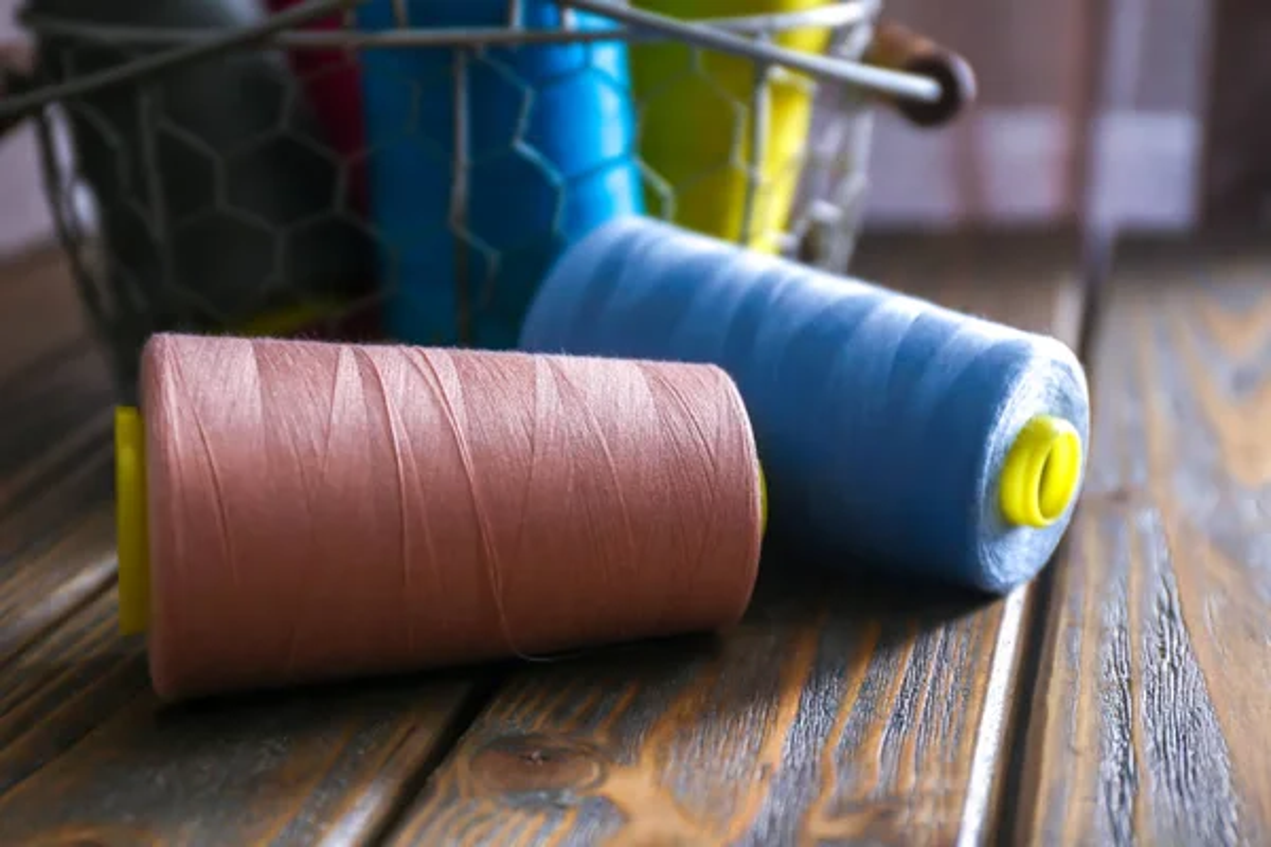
Question: Before I do anything, I need to know how wide the blue thread spool located at (848, 397) is. [inches]
Answer: 2.0 in.

Question: Tell me how wide the spool of thread located at (422, 507) is. [inches]
Answer: 2.1 in.

Question: How long is the spool of thread located at (422, 507) in reality (inches)?
Answer: 4.2 in.

Question: The yellow plastic spool end located at (132, 521) — how long is it (inches)?
Answer: 1.5 in.

Question: depth from camera for the yellow plastic spool end located at (132, 521)
[inches]
Answer: 14.1 in.

